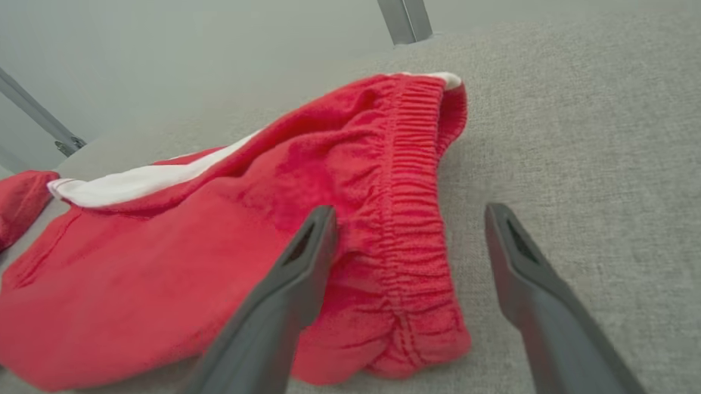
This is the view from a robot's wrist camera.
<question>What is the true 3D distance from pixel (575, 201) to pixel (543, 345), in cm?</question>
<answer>approx. 9.1 cm</answer>
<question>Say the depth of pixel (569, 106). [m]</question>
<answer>approx. 0.173 m</answer>
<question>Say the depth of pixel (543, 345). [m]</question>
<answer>approx. 0.068 m</answer>
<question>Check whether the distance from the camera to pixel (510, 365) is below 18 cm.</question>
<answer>yes</answer>
